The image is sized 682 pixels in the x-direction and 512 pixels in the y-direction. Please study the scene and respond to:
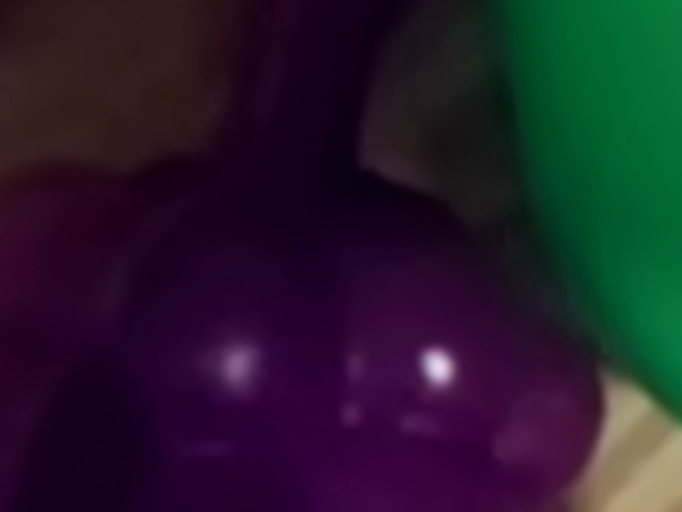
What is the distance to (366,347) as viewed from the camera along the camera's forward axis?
0.09 m

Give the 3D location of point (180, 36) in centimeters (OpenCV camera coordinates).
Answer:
(-1.7, -2.4, 13.4)

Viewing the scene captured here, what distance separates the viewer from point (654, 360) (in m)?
0.10

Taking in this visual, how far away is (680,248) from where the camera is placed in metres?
0.10

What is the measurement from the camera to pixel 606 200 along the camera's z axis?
0.10 meters

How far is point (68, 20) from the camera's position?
13.3 cm

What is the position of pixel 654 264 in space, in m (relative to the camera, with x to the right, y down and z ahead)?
(0.025, 0.000, 0.097)

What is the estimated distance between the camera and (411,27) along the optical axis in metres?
0.14

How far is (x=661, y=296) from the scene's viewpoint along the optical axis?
98 millimetres

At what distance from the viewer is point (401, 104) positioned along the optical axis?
13.9 centimetres

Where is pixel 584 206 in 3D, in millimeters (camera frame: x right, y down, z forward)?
(20, -4, 100)

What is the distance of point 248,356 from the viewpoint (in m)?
0.09
